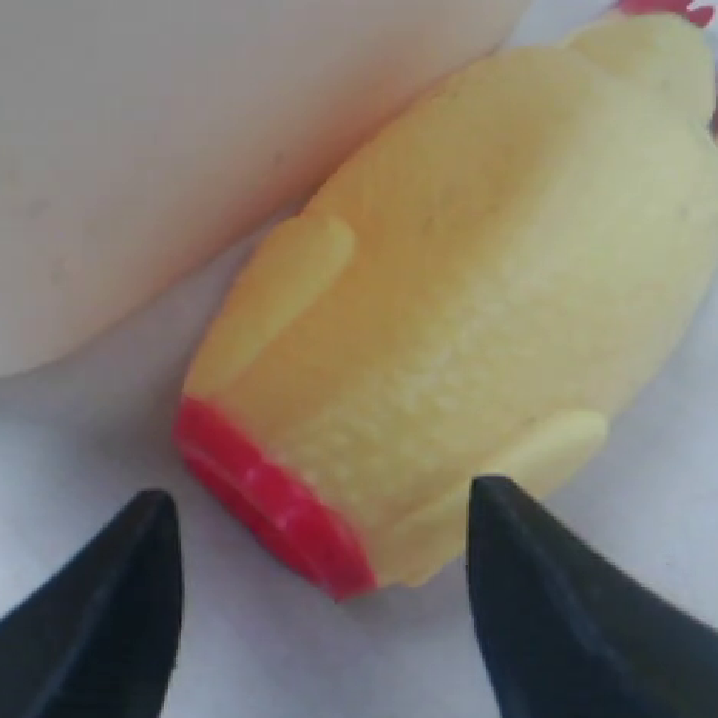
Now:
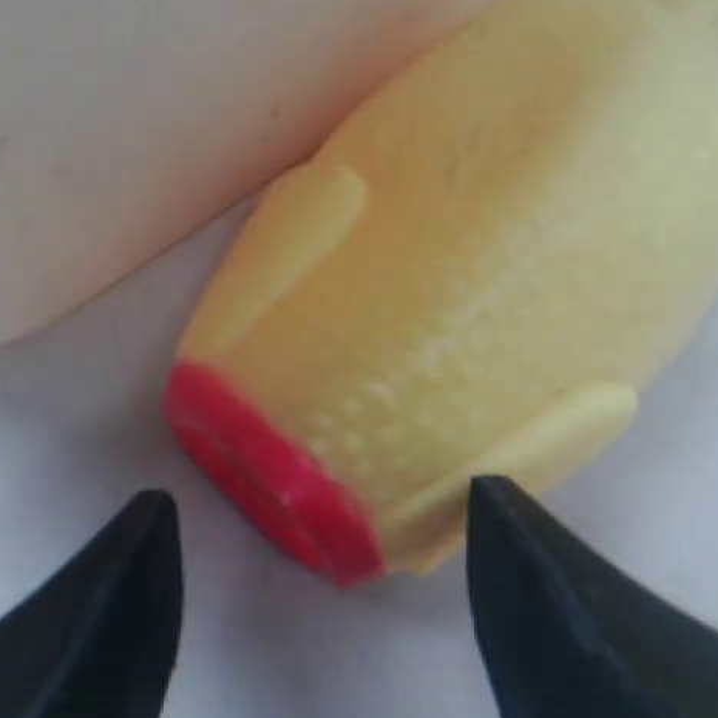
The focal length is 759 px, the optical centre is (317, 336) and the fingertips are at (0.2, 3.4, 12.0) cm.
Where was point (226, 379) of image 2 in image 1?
[227, 414]
